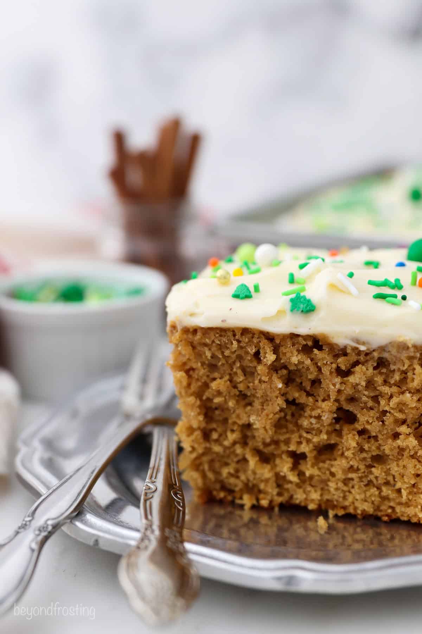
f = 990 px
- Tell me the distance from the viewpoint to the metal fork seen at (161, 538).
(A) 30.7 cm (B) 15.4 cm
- A
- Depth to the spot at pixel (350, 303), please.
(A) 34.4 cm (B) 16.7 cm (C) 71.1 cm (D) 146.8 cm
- A
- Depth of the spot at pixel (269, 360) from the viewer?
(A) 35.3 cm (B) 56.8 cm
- A
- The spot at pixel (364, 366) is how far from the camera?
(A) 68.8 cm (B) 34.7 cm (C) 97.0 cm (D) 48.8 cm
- B
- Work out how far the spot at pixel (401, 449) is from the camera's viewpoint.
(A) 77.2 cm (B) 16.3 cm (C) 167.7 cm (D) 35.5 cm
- D
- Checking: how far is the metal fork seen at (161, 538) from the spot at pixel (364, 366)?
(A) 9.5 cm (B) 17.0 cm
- A
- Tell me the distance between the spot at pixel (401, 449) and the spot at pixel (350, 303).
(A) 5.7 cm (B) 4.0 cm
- A
